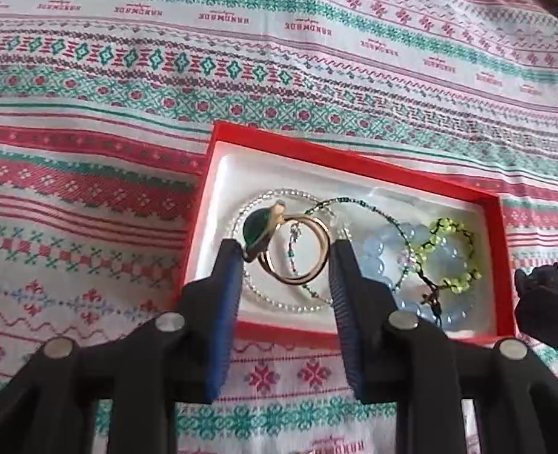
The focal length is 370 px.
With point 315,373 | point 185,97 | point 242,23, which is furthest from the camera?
point 242,23

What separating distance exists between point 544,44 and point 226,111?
421 mm

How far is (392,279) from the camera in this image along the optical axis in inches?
7.20

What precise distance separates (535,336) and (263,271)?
0.397 ft

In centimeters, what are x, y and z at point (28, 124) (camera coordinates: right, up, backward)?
(-15.3, 5.5, -18.4)

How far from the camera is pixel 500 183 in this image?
0.276 m

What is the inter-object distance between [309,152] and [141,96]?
112mm

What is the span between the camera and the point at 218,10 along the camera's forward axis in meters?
0.263

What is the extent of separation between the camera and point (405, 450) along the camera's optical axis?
53 mm

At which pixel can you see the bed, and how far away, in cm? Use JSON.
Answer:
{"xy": [57, 50], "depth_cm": 19.5}

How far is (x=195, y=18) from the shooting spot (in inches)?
10.05

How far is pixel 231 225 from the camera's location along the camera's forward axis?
0.575 feet

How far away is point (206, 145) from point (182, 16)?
0.401 ft

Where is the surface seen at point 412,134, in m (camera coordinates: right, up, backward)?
(0.103, 0.068, -0.266)

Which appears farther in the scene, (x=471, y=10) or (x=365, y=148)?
(x=471, y=10)

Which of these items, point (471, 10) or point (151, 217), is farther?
point (471, 10)

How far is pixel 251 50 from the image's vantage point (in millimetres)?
251

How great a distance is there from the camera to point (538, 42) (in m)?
0.347
